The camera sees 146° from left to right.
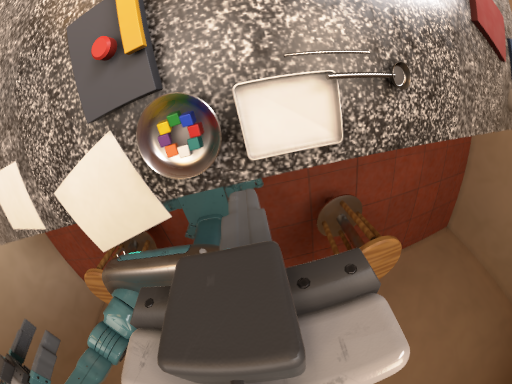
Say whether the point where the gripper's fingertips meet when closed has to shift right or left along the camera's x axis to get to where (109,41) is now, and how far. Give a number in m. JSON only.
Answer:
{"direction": "left", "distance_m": 0.188}

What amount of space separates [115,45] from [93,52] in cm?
3.4

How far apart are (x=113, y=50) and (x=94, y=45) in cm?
3.2

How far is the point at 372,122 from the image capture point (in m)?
0.305

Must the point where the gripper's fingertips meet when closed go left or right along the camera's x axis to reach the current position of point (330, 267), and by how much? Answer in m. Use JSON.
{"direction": "right", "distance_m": 0.035}

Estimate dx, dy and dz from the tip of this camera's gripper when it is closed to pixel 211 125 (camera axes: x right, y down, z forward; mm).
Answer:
(-57, -107, 120)

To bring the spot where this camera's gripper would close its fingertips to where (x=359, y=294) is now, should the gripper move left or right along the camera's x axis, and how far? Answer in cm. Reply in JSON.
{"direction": "right", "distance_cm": 4.2}

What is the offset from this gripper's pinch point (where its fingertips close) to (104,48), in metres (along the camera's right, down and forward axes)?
(-0.194, -0.202, 0.007)

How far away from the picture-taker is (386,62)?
25.0cm

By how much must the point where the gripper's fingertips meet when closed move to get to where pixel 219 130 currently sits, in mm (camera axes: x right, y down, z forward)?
(-41, -93, 101)

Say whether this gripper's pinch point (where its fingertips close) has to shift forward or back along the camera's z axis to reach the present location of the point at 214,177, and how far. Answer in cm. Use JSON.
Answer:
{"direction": "forward", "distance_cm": 17.6}

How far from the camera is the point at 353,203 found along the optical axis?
1.258 metres

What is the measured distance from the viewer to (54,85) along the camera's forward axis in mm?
203

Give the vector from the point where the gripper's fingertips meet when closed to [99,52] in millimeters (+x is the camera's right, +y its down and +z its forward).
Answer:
(-204, -199, 8)

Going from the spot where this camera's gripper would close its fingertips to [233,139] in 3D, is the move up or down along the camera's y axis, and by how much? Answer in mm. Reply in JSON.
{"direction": "up", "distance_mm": 92}

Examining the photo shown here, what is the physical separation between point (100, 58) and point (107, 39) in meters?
0.028

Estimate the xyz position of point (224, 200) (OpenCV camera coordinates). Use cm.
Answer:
(-17.6, 4.8, 111.7)

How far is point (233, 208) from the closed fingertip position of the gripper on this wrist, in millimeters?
28

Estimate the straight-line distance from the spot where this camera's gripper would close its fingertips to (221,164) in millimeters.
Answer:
182

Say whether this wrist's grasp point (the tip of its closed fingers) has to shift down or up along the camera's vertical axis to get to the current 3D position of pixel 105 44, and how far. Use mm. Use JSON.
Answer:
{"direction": "up", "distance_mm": 207}
